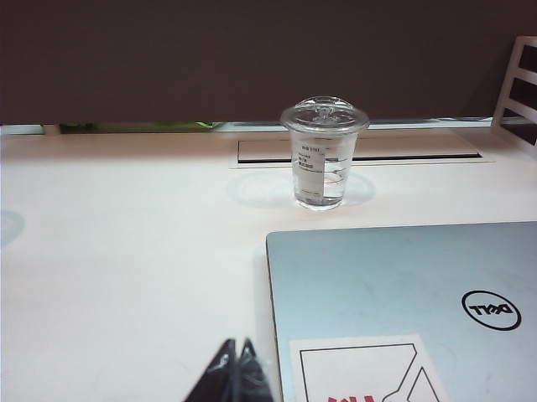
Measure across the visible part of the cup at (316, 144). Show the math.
Physical span ≈ 12.5 cm
Edges: (297, 199), (333, 97)
Span in pixels = √((333 - 297)² + (199 - 97)²) = 108 px
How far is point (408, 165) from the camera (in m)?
0.558
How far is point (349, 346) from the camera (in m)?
0.253
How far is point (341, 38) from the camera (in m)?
0.598
